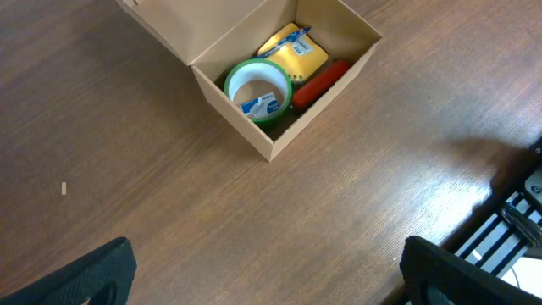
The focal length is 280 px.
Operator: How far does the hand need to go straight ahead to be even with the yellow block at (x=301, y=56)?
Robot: about 14.1 inches
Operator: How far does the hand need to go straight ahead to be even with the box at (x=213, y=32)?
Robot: about 11.2 inches
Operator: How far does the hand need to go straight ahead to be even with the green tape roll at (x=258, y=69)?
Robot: about 12.9 inches
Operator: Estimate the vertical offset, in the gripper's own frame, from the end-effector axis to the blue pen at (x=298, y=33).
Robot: 2.1 inches up
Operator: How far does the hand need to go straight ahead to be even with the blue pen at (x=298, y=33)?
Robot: about 14.7 inches
